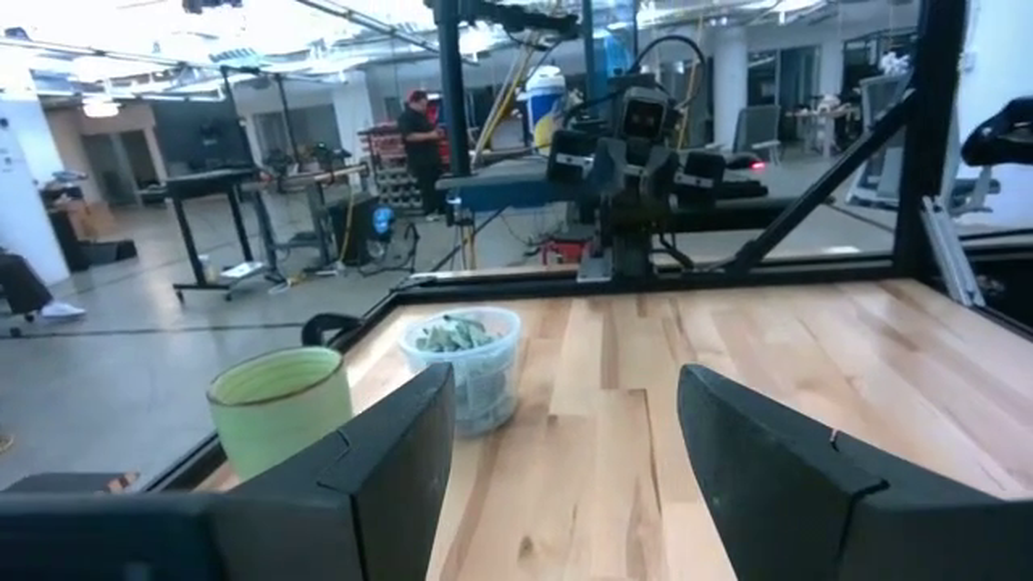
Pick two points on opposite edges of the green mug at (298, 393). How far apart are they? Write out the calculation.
Physical size ≈ 8.4 cm
Edge pixels: (218, 434), (345, 371)
Size in the image = sqrt((345 - 218)^2 + (434 - 371)^2) = 142 px
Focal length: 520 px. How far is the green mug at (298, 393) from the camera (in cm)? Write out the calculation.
Depth = focal length * physical size / size in the image = 520 * 8.4 / 142 = 30.8 cm
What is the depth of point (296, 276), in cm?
333.6
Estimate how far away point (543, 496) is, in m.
0.31
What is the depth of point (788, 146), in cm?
334.6
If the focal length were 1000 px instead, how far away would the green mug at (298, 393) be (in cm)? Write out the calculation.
Depth = focal length * physical size / size in the image = 1000 * 8.4 / 142 = 59.2 cm
